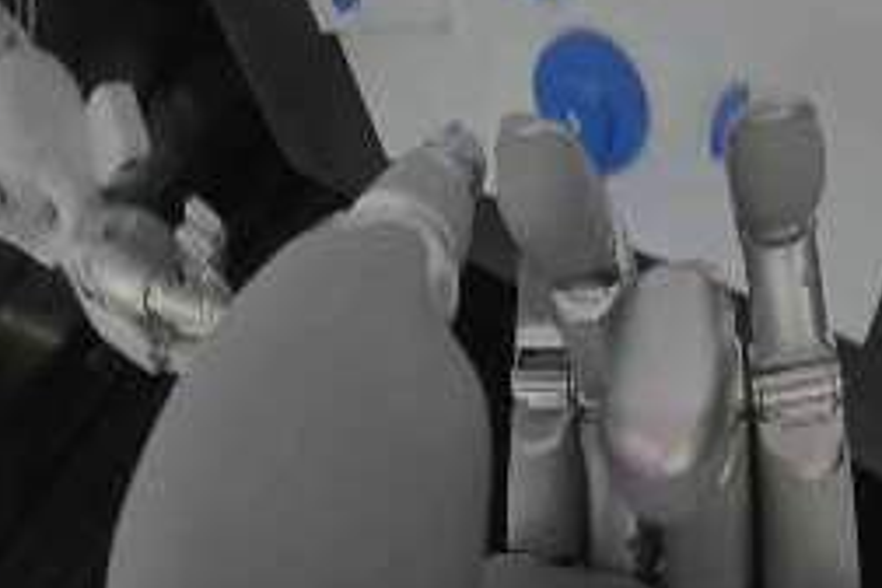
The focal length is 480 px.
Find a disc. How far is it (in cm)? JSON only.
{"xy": [586, 92], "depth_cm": 20.5}
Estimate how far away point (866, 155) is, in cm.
15.0
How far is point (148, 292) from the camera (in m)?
0.262
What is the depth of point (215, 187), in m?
1.043
